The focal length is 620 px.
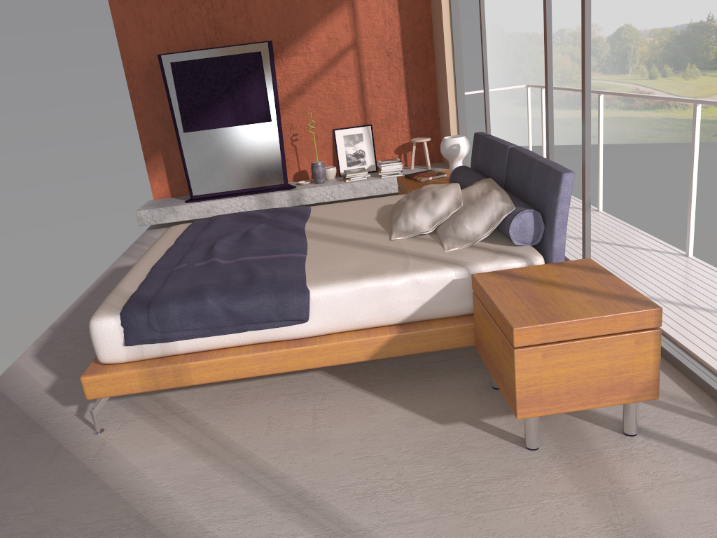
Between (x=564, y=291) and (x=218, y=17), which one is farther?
(x=218, y=17)

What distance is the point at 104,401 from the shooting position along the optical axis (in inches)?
118

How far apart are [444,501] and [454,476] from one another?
0.50 ft

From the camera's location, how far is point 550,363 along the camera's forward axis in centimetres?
232

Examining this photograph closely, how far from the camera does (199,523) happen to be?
231 centimetres

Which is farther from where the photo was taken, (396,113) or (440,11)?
(396,113)

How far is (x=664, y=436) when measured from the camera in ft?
8.11

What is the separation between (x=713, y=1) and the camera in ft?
62.2

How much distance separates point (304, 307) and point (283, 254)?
0.61 metres

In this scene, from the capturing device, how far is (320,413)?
2.94 metres

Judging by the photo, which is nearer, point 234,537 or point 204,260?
point 234,537

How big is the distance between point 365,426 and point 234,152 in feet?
15.5

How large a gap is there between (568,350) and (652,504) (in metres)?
0.58

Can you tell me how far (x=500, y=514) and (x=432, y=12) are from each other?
604cm

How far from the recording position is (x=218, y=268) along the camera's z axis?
3.28m

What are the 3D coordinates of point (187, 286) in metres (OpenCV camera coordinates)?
(-0.85, 0.09, 3.08)

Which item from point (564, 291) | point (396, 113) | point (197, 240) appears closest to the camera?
point (564, 291)

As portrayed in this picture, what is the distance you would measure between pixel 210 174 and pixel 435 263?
4441 millimetres

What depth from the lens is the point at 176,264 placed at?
3524 mm

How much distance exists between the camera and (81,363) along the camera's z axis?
381cm

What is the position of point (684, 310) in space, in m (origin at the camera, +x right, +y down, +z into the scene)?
(1.76, 0.22, 3.35)

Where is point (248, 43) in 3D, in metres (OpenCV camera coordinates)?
(-1.22, -2.52, 6.92)

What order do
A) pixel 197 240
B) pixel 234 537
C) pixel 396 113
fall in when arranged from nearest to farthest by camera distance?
pixel 234 537, pixel 197 240, pixel 396 113
